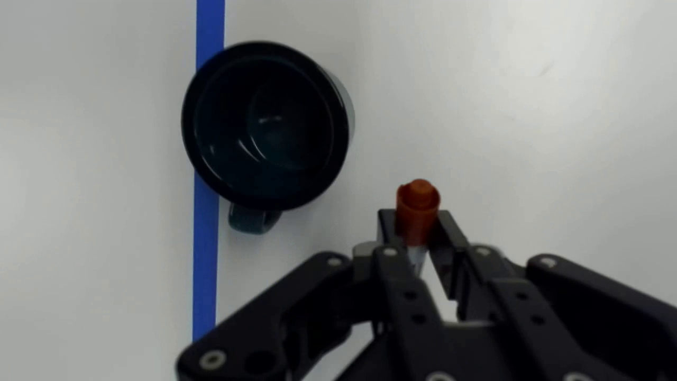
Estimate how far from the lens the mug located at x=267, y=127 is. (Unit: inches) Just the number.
12.2
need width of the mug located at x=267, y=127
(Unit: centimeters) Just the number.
10.2
